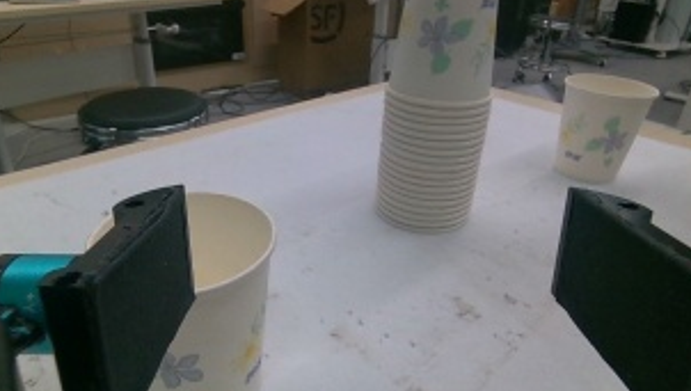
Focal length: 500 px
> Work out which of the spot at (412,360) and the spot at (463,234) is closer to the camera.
the spot at (412,360)
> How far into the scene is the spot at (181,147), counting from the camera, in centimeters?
about 47.5 cm
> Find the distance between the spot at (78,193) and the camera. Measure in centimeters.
about 38.2 cm
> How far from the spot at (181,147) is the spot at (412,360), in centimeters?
about 32.5 cm
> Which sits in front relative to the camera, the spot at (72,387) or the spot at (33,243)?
the spot at (72,387)
